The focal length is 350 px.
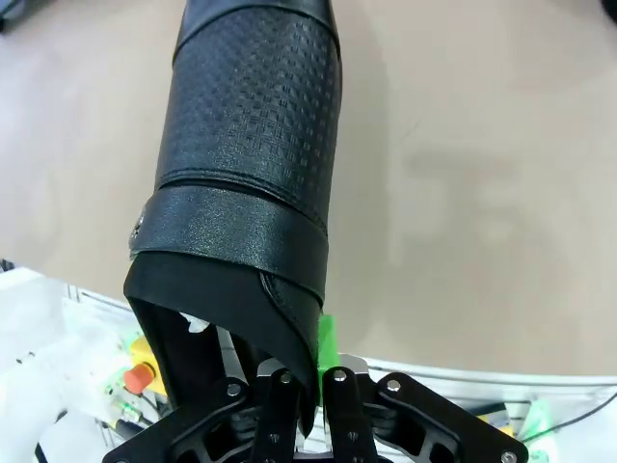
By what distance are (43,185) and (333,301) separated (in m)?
0.386

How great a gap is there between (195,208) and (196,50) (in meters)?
0.062

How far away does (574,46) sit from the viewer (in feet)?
0.604

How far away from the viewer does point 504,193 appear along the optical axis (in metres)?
0.225

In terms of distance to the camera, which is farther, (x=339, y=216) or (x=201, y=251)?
(x=339, y=216)

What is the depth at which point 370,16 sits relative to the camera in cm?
22.6

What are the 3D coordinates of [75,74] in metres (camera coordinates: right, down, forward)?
(-0.271, -0.191, 0.311)

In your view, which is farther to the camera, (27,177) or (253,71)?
(27,177)

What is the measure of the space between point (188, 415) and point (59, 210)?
15.35 inches

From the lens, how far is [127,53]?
28.7cm

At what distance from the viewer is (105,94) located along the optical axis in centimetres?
30.3

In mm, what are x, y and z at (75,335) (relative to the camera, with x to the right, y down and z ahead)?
(-401, 166, 493)

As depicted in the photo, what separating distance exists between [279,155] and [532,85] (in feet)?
0.723

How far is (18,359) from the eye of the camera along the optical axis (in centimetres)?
37.7

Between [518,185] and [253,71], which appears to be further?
[518,185]

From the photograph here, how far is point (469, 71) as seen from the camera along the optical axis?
0.707ft

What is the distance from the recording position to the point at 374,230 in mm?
258

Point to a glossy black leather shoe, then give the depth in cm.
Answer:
(252, 145), 9.9 cm
